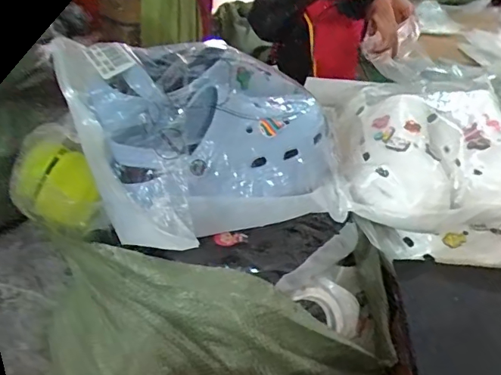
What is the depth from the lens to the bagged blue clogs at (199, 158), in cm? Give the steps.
Edges: (81, 143), (332, 145)
Actual size across the line of sight ≈ 27.3 cm
Size in the image = √((332 - 81)² + (145 - 143)²) = 251 px
Focal length ≈ 470 px
Depth = focal length · actual size / size in the image = 470 · 27.3 / 251 = 51.1 cm
